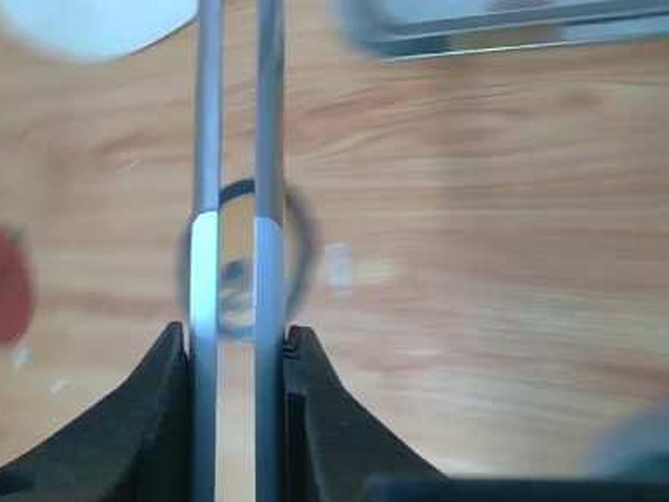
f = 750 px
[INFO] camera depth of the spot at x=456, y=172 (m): 0.342
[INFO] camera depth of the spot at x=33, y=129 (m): 0.492
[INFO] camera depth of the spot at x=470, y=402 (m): 0.335
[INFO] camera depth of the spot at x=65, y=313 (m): 0.469
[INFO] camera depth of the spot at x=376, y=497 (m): 0.034
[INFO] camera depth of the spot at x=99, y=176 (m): 0.458
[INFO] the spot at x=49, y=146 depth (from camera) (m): 0.483
